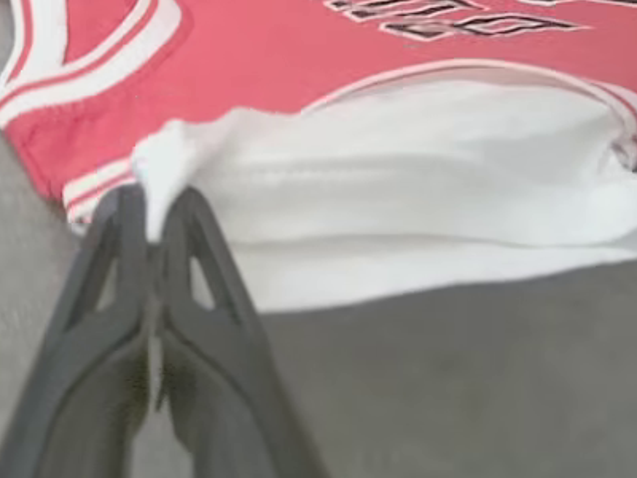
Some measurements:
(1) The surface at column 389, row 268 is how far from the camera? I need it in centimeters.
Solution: 14.4 cm
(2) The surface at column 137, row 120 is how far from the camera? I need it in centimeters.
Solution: 23.8 cm
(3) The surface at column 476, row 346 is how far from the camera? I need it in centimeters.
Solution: 22.8 cm
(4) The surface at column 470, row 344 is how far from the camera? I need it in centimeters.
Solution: 22.8 cm
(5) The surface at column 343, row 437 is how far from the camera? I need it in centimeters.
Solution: 20.1 cm
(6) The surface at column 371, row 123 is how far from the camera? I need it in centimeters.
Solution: 15.5 cm
